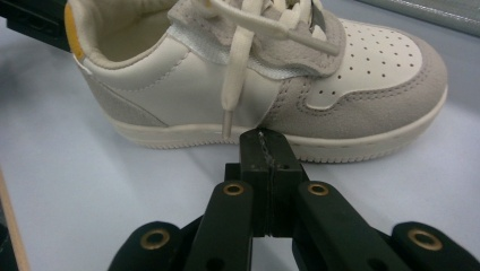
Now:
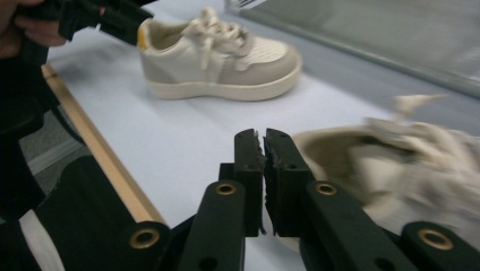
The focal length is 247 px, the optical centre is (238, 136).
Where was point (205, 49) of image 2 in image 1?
[233, 58]
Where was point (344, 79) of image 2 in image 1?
out of view
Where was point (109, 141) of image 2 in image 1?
[28, 252]
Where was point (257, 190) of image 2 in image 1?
on the gripper
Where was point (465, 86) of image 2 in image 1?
out of view
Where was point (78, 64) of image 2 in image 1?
[8, 63]
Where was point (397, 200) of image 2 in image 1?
out of view
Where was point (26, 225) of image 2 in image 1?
out of view
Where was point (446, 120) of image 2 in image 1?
out of view
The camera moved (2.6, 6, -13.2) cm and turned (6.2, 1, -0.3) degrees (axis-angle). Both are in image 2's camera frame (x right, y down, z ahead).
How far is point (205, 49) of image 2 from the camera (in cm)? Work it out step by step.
In image 1: (233, 58)
Lens distortion: small
Corrected for the turn = (233, 58) rotated by (-6.2, -1, 0.3) degrees = (229, 86)
Parallax in y = 86 - 49 = 37 px
Pixels from centre = 86 - 136 = -50 px
Depth = (focal length * move down - pixels from centre * move ahead) / parallax = (247 * 6 - (-50) * (-13.2)) / 37 = (1482 - 660) / 37 = 822 / 37 = 22.2 cm
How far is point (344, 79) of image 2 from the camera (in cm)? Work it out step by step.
In image 1: out of view, so can't triangulate
Depth by eye ~ 25.3 cm
